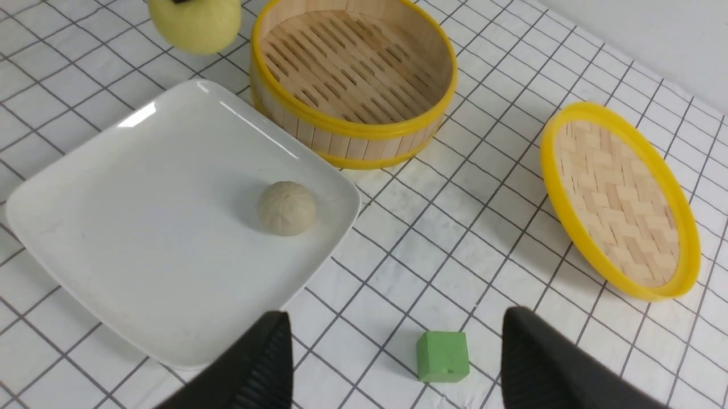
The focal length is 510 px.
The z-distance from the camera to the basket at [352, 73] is 22.9 in.
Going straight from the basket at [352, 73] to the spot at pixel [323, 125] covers 4.5 in.
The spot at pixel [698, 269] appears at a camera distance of 21.3 in.
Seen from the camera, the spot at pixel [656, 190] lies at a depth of 23.7 in.
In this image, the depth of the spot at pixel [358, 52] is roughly 23.7 in.
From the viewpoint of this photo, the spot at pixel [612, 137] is 23.6 in away.
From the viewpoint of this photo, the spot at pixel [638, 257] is 21.1 in away.
